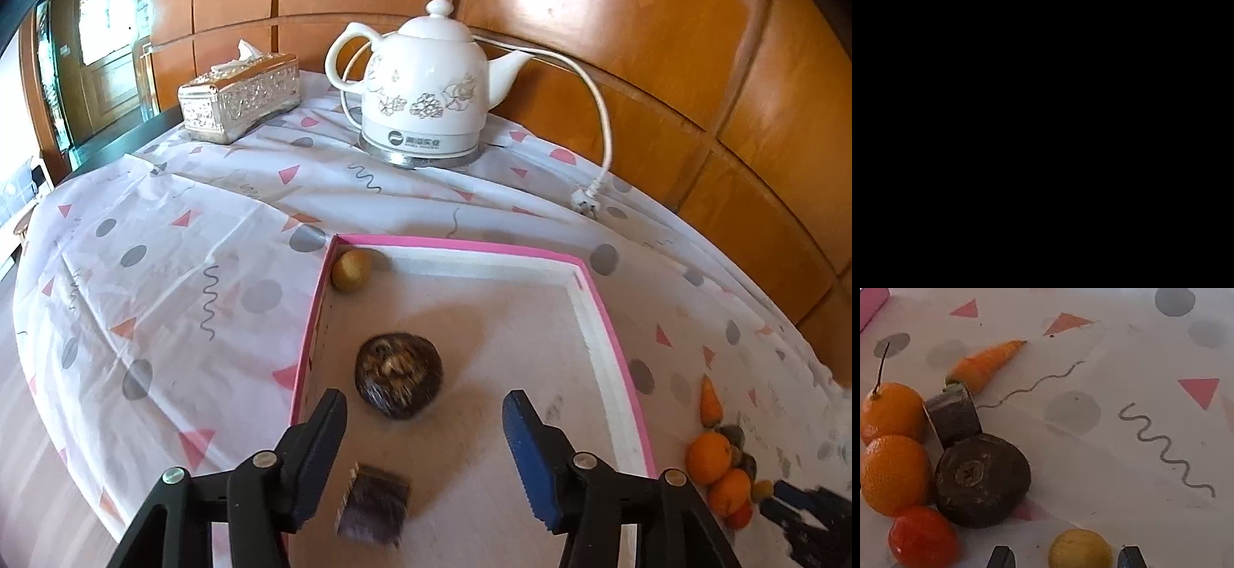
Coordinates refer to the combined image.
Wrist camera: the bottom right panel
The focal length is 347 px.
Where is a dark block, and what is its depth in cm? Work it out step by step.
Location: (955, 416)
Edges: (931, 425), (974, 404)
Apparent span = √((974 - 931)² + (425 - 404)²) = 48 px
True span ≈ 2.3 cm
Distance from the camera = focal length × true span / apparent span = 347 × 2.3 / 48 = 16.6 cm
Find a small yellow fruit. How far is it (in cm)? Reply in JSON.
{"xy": [1080, 560], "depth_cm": 12.6}
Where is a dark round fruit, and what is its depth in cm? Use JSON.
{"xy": [983, 478], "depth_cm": 14.6}
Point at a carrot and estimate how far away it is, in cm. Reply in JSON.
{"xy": [986, 360], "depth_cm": 20.1}
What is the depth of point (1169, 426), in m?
0.180
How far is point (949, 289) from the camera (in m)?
0.269
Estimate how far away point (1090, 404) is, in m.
0.192
